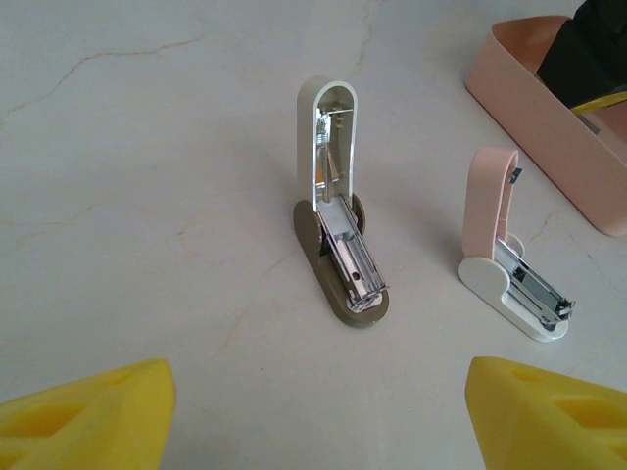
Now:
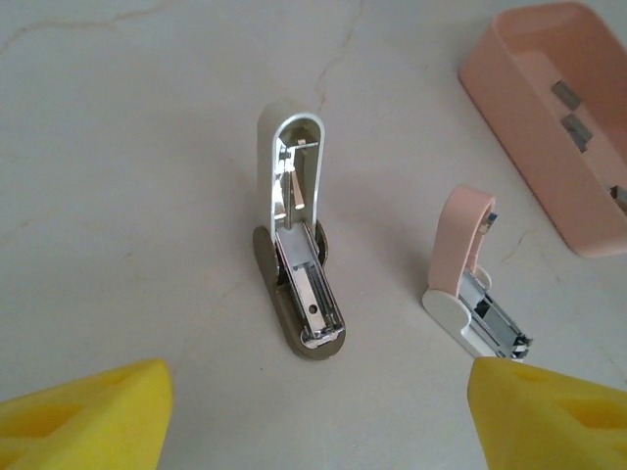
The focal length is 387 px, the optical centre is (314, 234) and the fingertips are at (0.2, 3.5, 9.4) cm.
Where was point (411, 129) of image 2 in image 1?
[428, 129]
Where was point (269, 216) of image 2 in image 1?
[311, 186]
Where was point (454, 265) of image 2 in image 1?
[487, 225]
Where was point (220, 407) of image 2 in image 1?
[271, 373]
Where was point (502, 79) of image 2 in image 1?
[506, 78]
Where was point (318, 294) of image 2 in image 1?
[360, 261]
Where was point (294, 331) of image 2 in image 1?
[339, 298]
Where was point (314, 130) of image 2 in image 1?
[348, 100]
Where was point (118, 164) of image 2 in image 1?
[166, 160]
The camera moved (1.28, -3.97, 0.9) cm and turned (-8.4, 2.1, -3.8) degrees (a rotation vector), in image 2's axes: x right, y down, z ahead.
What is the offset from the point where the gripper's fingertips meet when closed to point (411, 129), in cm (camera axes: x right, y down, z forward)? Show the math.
Match in image 1: (428, 129)
Lens distortion: small
Without the rotation = (428, 129) rotated by (8.4, -2.1, 3.8) degrees = (427, 74)
Shift in y = 74 - 129 = -55 px
Pixels from centre = 74 - 234 = -160 px
Depth = (focal length * move down - pixels from centre * move ahead) / shift = (387 * (-3.97) - (-160) * 0.9) / (-55) = (-1536.39 - (-144)) / (-55) = -1392.39 / (-55) = 25.3 cm
Right of the camera = (x - centre x) * depth / focal length = (411 - 314) * 25.3 / 387 = 6.3 cm
Down from the camera = (y - centre y) * depth / focal length = (129 - 234) * 25.3 / 387 = -6.9 cm
From the fingertips = (right, down, depth) - fingertips = (6.3, -6.9, 25.3) - (0.2, 3.5, 9.4) = (6.1, -10.4, 15.9) cm
If I closed now, would that point be between the fingertips? no
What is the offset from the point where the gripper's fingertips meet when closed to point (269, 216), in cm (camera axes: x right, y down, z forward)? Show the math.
Match in image 1: (311, 186)
Lens distortion: small
Without the rotation = (311, 186) rotated by (8.4, -2.1, 3.8) degrees = (302, 126)
Shift in y = 126 - 216 = -90 px
Pixels from centre = 126 - 234 = -108 px
Depth = (focal length * move down - pixels from centre * move ahead) / shift = (387 * (-3.97) - (-108) * 0.9) / (-90) = (-1536.39 - (-97.2)) / (-90) = -1439.19 / (-90) = 16.0 cm
Right of the camera = (x - centre x) * depth / focal length = (269 - 314) * 16.0 / 387 = -1.9 cm
Down from the camera = (y - centre y) * depth / focal length = (216 - 234) * 16.0 / 387 = -0.7 cm
From the fingertips = (right, down, depth) - fingertips = (-1.9, -0.7, 16.0) - (0.2, 3.5, 9.4) = (-2.1, -4.2, 6.6) cm
If I closed now, would that point be between the fingertips? no
